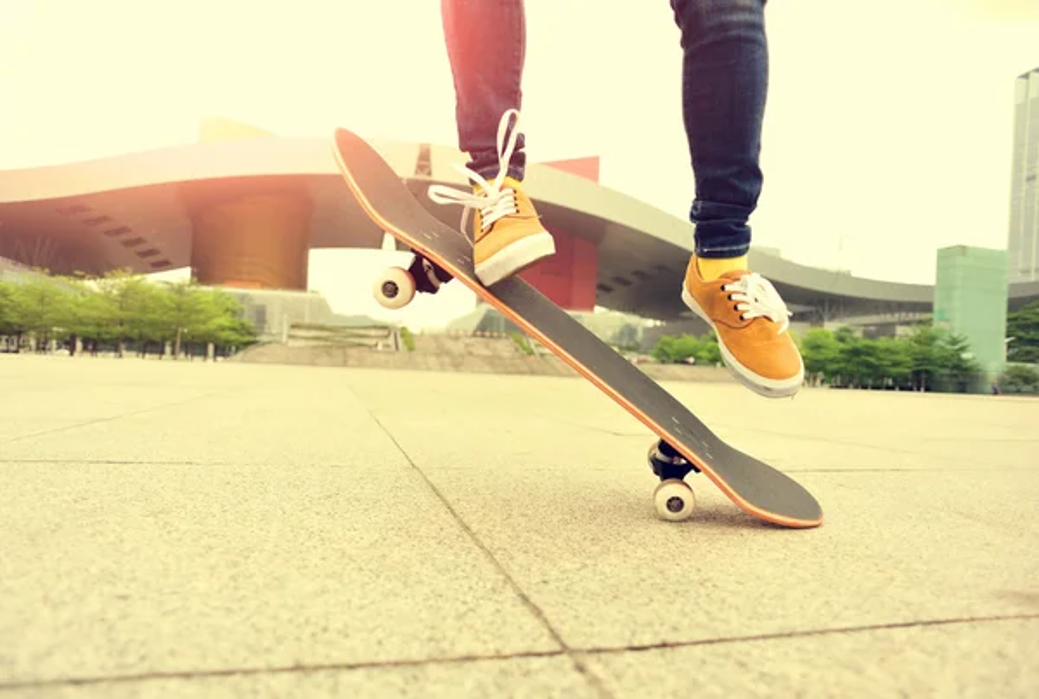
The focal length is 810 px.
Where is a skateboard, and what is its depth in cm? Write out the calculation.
Position in the image: (572, 346)
Edge pixels: (333, 149), (811, 526)
Apparent size = sqrt((811 - 333)^2 + (526 - 149)^2) = 609 px
Real size: about 83.8 cm
Distance = focal length * real size / apparent size = 810 * 83.8 / 609 = 111.5 cm
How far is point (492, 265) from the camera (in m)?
1.119
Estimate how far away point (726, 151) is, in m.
1.133
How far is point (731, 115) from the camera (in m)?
1.105
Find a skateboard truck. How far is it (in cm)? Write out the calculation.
Position in the image: (671, 481)
Edge pixels: (662, 440), (679, 519)
Apparent size = sqrt((679 - 662)^2 + (519 - 440)^2) = 81 px
Real size: about 10.0 cm
Distance = focal length * real size / apparent size = 810 * 10.0 / 81 = 100.0 cm
